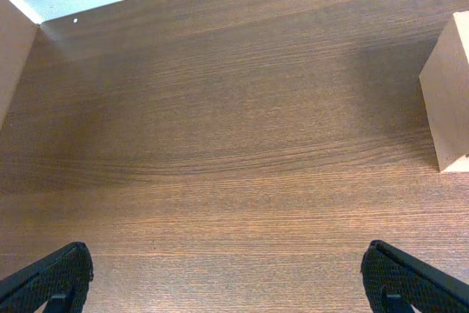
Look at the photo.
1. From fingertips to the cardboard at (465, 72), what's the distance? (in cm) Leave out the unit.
28.9
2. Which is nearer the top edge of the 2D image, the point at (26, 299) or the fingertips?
the fingertips
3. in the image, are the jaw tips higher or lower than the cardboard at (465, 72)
lower
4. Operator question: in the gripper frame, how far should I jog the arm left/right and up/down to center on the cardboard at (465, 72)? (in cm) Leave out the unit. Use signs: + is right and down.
21.3, -3.0
